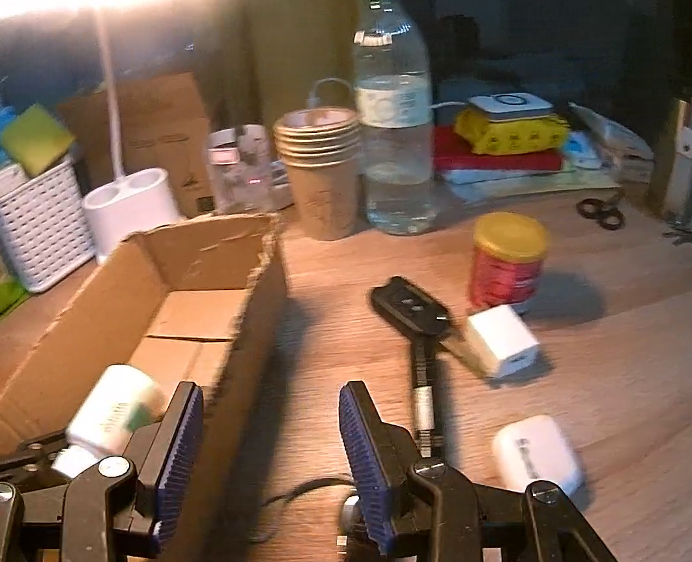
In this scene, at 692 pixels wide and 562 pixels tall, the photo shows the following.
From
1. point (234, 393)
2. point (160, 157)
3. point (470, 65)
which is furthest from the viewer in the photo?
point (470, 65)

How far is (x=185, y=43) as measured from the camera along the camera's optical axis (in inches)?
14.92

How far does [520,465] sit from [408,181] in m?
0.248

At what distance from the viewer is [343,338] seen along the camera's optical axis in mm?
281

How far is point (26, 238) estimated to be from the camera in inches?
11.58

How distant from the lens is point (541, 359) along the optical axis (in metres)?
0.253

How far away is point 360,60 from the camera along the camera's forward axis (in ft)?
0.944

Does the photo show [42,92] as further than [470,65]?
No

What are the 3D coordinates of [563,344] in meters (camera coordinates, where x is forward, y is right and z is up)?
(0.261, 0.162, -0.044)

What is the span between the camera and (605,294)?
0.295 m

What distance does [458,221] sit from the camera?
0.393m

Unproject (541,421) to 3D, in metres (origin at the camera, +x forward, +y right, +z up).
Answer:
(0.197, 0.113, -0.076)

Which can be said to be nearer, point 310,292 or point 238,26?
point 310,292

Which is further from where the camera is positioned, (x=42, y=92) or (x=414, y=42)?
(x=42, y=92)

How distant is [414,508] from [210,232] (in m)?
0.257

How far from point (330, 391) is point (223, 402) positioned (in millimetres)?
88

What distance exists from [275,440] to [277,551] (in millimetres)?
68

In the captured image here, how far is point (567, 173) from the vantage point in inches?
17.23

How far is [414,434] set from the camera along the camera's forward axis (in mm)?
208

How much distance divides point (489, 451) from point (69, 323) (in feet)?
0.884

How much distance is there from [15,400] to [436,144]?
480mm

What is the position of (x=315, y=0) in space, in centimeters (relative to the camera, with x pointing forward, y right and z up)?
(38.5, -2.0, 32.5)

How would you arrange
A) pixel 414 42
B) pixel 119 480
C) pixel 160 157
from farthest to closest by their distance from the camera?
pixel 160 157 → pixel 414 42 → pixel 119 480
